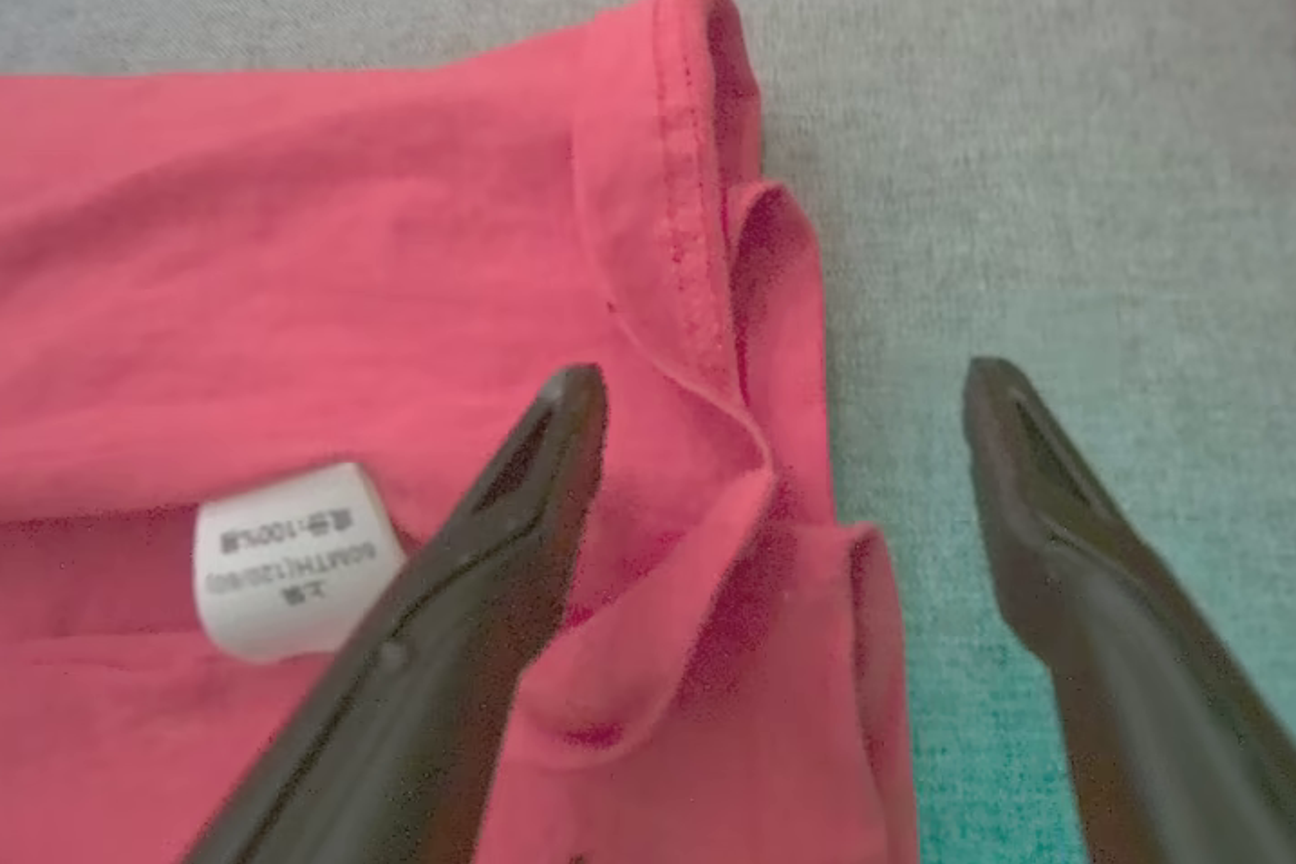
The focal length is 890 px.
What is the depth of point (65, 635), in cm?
12.9
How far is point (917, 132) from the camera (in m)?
0.16
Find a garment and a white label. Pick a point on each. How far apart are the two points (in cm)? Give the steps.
Garment: pixel (24, 306), depth: about 13.5 cm
White label: pixel (299, 559), depth: about 10.9 cm
Gap across the image: about 6.6 cm
Depth gap = 13.5 - 10.9 = 2.6 cm
Straight-line distance = sqrt(gap across the image^2 + depth gap^2) = sqrt(6.6^2 + 2.6^2) = 7.1 cm
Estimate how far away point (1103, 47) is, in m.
0.16
